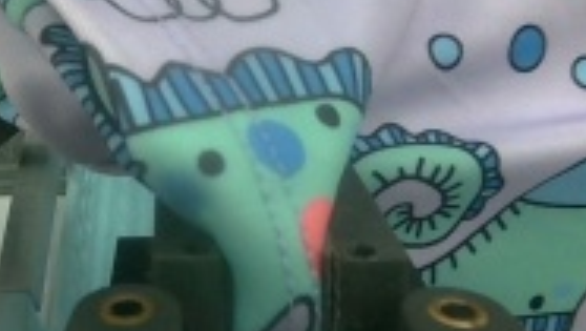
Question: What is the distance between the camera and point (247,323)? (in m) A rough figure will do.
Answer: 0.08 meters

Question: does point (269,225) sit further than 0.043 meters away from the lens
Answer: yes

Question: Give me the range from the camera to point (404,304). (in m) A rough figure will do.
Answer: 0.08 meters

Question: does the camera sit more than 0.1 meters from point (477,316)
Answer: no

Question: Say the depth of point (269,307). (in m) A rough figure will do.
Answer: 0.08 meters

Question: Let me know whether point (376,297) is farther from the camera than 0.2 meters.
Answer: no

